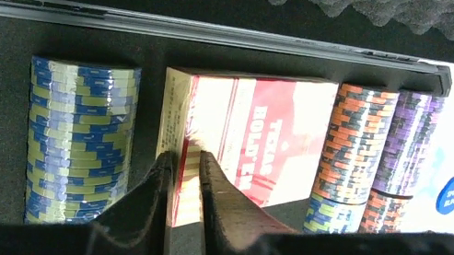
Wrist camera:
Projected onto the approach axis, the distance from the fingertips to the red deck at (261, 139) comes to 0.7 inches.
